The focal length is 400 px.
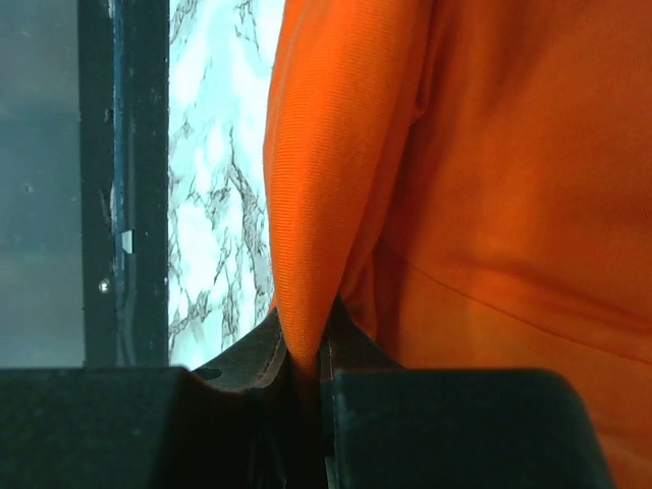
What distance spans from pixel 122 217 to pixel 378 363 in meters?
0.262

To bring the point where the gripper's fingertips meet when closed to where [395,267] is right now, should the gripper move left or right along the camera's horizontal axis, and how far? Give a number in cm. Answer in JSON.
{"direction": "right", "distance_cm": 2.9}

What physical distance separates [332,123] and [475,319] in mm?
73

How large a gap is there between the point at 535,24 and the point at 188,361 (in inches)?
9.24

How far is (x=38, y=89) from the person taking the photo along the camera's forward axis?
0.373 m

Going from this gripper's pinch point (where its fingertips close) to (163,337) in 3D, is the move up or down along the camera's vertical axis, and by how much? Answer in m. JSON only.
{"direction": "down", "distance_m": 0.040}

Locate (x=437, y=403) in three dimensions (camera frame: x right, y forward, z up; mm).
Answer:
(9, 32, -13)

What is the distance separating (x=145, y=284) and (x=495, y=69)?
24.6 cm

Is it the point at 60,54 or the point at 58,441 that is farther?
the point at 60,54

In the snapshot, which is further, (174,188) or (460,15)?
(174,188)

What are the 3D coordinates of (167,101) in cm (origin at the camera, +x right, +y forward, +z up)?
(-9.9, 24.4, 8.9)

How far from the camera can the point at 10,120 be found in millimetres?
431

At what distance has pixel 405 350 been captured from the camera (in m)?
0.138

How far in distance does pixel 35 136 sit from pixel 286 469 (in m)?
0.440

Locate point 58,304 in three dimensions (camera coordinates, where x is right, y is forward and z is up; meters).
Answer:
(-0.251, 0.367, -0.053)

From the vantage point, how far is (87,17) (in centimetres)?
30.2

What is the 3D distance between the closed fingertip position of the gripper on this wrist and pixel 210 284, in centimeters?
9.7

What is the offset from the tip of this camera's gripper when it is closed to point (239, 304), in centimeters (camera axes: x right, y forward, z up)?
(-4.1, 6.1, -1.0)

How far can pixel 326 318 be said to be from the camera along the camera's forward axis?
0.350 ft

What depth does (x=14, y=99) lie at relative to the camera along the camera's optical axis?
16.46 inches

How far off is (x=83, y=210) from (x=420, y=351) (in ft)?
0.996

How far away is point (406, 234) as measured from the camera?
0.136 m

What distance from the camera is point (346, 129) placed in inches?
3.75

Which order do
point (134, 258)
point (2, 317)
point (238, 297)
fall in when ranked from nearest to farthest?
point (238, 297), point (134, 258), point (2, 317)

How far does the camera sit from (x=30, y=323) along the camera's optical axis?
421mm

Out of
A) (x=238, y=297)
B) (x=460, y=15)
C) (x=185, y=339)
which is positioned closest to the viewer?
(x=460, y=15)

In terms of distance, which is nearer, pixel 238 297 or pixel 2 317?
pixel 238 297
